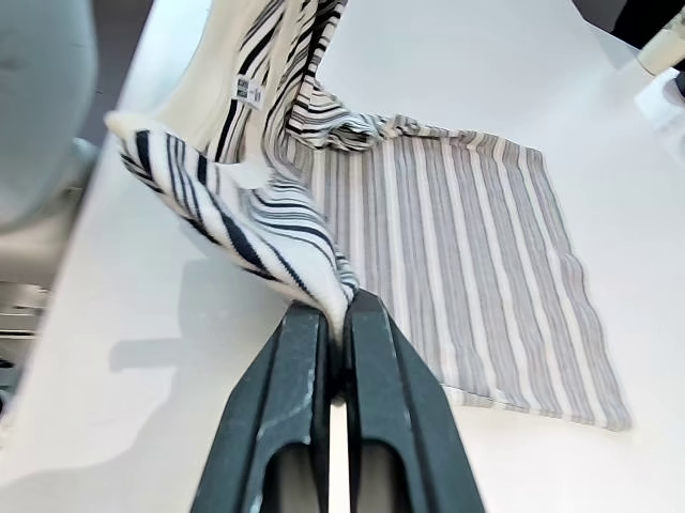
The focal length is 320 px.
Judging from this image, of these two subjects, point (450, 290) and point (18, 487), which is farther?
point (450, 290)

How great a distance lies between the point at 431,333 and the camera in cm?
24.6

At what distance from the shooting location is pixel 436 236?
11.59 inches

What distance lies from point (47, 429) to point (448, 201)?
335 mm

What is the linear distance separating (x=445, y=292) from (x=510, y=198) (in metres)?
0.158

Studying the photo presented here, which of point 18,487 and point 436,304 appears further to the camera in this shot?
point 436,304

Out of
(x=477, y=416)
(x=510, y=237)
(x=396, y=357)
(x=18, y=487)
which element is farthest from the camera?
(x=510, y=237)

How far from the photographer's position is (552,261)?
0.327 m

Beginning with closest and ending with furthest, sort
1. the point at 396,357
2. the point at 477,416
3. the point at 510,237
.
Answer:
the point at 396,357 → the point at 477,416 → the point at 510,237

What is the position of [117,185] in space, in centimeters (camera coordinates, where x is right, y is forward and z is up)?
(-15.9, 23.2, 6.4)

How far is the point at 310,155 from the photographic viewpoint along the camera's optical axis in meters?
0.286

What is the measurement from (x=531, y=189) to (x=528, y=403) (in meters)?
0.239

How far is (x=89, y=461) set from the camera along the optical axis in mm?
164

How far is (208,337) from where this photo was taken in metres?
0.206

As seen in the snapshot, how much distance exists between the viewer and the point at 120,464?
0.549ft

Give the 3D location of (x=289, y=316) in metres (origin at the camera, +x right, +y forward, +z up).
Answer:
(-0.012, 0.076, -0.010)

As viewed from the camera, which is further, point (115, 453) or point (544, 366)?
point (544, 366)

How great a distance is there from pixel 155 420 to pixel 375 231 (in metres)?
0.200

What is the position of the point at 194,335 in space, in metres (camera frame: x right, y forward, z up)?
(-0.092, 0.204, -0.037)

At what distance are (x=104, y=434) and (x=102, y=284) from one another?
87 millimetres

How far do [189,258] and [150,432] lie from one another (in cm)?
10.8

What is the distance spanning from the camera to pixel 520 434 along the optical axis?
0.236 metres

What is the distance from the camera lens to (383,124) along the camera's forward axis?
0.326 meters
